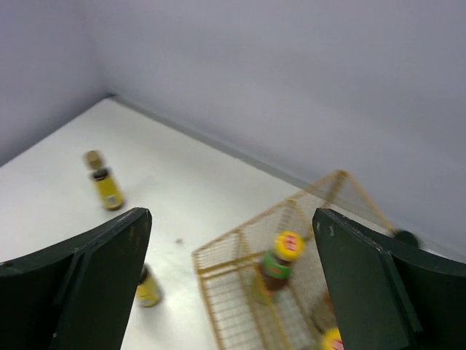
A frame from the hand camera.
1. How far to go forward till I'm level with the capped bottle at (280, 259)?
Projected onto the approach axis, the distance from the fingertips to the capped bottle at (280, 259) comes to 63 mm.
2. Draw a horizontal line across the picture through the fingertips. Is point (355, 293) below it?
Yes.
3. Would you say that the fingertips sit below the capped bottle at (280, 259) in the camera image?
No.
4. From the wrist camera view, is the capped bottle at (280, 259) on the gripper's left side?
No.
